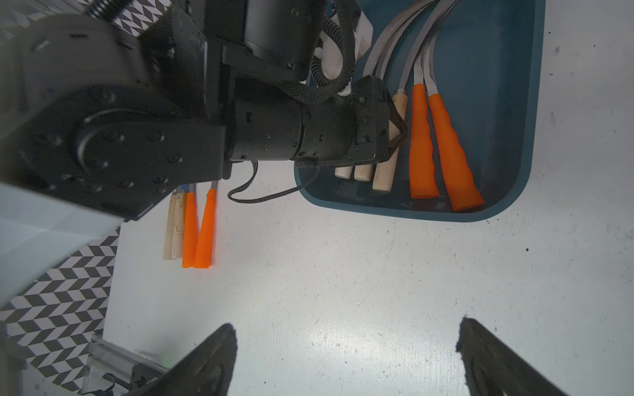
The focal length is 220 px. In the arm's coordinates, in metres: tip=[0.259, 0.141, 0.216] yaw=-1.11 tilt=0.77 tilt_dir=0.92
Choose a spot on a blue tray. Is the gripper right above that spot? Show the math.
Blue tray: at (487, 58)
Where the gripper would land: (393, 279)
Error right in the picture ≈ 0.125 m
Error up in the picture ≈ 0.244 m
Picture right, in the arm's axes = (cos(yaw), sin(yaw)) = (cos(-1.11), sin(-1.11)) = (0.445, -0.896)
Picture up, in the arm's axes = (-sin(yaw), cos(yaw)) = (0.896, 0.445)
Move = error right · picture right + error up · picture up = 0.125 · (0.445, -0.896) + 0.244 · (0.896, 0.445) = (0.274, -0.003) m
Goal = tip + move = (0.259, 0.141) + (0.274, -0.003) = (0.533, 0.138) m
Length of the move = √(0.274² + (-0.003)²) = 0.274 m
Lined up (within 0.02 m)? 0.274 ≥ 0.02, so no
